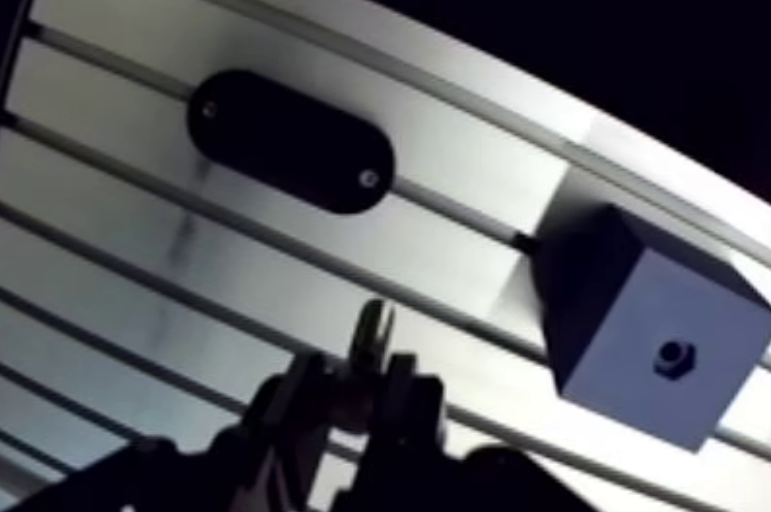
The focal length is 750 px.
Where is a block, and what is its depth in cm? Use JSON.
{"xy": [663, 324], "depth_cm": 30.1}
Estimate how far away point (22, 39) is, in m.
0.309
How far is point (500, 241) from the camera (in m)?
0.362
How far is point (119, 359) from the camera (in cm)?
37.8
